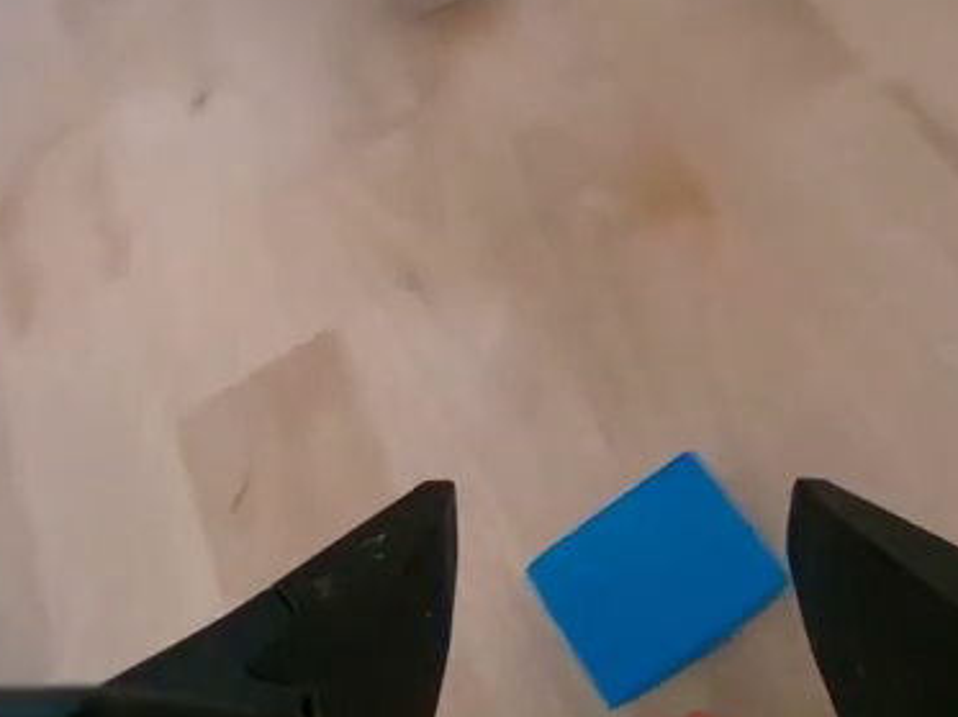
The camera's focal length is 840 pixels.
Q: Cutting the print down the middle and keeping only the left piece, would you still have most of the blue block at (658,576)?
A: no
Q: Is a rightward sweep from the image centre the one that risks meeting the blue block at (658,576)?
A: yes
